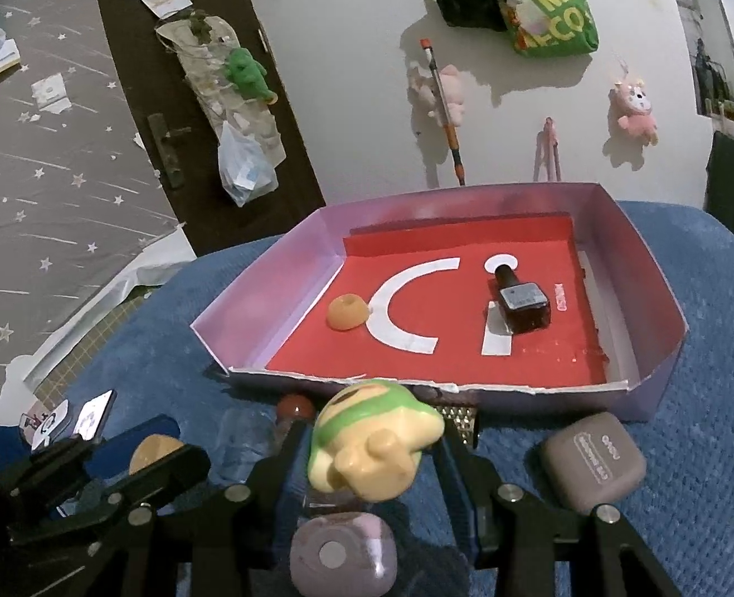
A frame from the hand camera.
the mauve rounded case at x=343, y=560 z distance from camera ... 11.5 centimeters
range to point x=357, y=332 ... 28.6 centimeters
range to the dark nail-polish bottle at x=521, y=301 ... 22.2 centimeters
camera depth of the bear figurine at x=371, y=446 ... 8.9 centimeters
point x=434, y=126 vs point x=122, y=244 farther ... Point x=434, y=126
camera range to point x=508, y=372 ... 20.2 centimeters
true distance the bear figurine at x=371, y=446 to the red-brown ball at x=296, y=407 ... 12.7 centimeters
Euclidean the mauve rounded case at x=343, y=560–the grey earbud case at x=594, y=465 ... 12.2 centimeters
